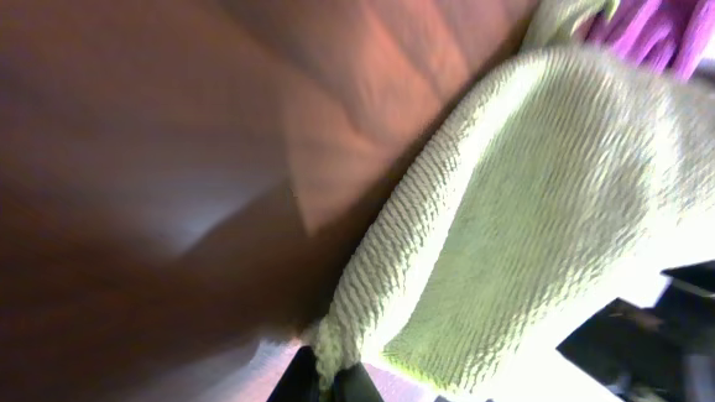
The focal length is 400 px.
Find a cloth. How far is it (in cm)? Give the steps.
Position in the image: (551, 202)
Edges: (443, 123), (571, 329)
Size in the image = √((571 − 443)² + (329 − 123)²) = 243 px
True size ≈ 7.9 cm
Depth = focal length × true size ÷ size in the image = 400 × 7.9 ÷ 243 = 13.0 cm
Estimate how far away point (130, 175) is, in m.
0.05
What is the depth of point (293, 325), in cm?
10.5
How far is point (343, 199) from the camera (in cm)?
9.9
